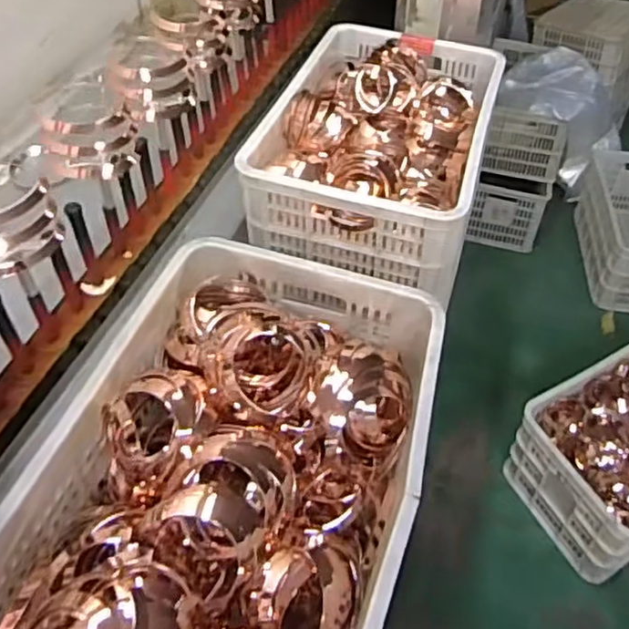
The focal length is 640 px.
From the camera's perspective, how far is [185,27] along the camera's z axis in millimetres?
981

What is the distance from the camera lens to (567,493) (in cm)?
148.1

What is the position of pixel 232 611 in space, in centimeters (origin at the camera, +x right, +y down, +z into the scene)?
(-7.3, 27.6, 66.9)

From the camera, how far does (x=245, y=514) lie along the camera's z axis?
68.5 centimetres

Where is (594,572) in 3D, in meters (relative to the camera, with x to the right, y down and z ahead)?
(0.664, 0.598, 1.529)

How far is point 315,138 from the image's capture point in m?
1.072

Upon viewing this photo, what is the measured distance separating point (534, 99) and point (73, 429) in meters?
1.753

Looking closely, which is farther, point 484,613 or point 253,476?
point 484,613

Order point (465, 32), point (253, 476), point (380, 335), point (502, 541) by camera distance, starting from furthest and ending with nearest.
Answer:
point (502, 541) → point (465, 32) → point (380, 335) → point (253, 476)

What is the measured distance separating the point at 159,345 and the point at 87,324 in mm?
143

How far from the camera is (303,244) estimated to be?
1057 millimetres

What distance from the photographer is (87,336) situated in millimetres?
938

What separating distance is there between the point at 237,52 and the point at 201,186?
0.940 feet

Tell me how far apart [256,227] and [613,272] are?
1.397 meters

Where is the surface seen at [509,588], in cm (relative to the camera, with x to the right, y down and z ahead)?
(46.5, 63.5, 156.0)

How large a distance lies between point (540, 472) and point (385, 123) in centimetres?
94.8

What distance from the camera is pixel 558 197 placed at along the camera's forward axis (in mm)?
2398

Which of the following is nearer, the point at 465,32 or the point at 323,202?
the point at 323,202

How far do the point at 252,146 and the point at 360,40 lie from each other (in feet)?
1.506

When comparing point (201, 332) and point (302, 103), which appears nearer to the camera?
point (201, 332)

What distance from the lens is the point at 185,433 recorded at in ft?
2.354

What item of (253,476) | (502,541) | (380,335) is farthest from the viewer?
(502,541)

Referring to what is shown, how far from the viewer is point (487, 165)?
2.118 m
